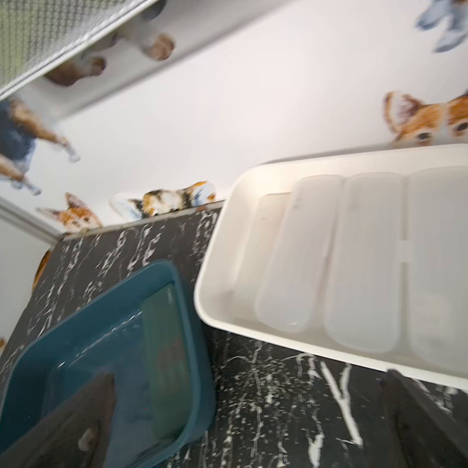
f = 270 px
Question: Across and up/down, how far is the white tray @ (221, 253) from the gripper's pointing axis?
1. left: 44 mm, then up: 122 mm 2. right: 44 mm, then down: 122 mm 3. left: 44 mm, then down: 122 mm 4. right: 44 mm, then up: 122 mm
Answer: 3

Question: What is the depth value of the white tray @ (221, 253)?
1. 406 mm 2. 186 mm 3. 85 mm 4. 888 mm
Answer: 1

